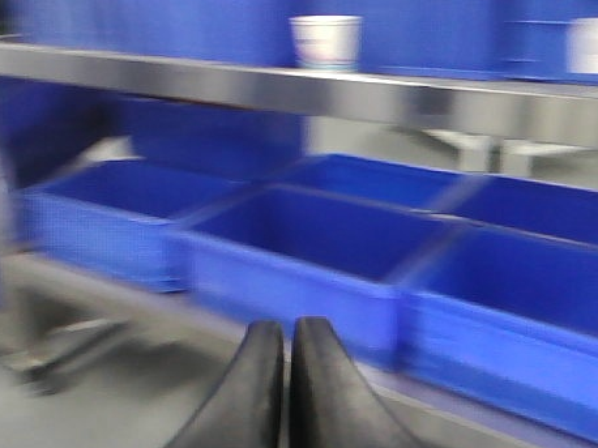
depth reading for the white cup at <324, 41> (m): 0.9
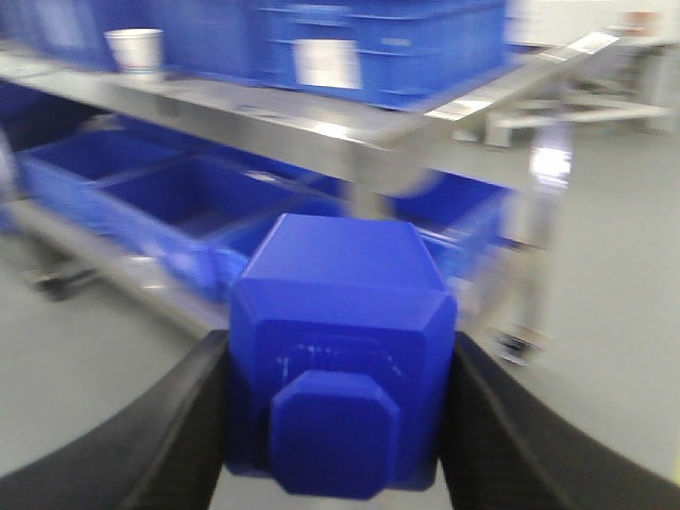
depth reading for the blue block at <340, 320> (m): 0.1
